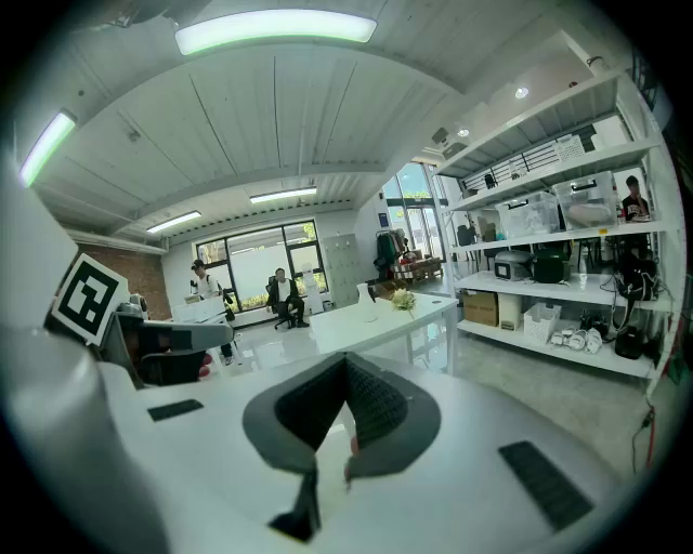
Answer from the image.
| flowers (x, y) | (403, 301) |
| real distance the spot at pixel (211, 201) to the spot at pixel (292, 353) (feet) | 10 |
| vase position in the image | (363, 297) |
